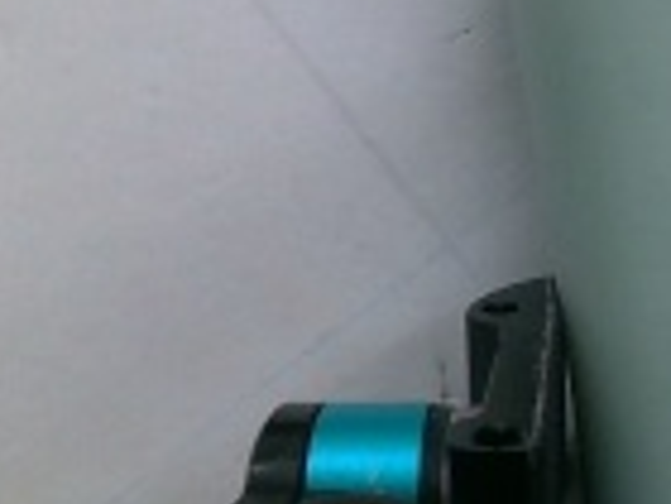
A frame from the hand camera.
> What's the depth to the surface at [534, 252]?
~4.5 inches
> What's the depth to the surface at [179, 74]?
~5.0 inches
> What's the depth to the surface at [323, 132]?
~4.8 inches
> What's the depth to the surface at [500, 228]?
~4.5 inches
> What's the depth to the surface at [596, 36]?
~3.4 inches
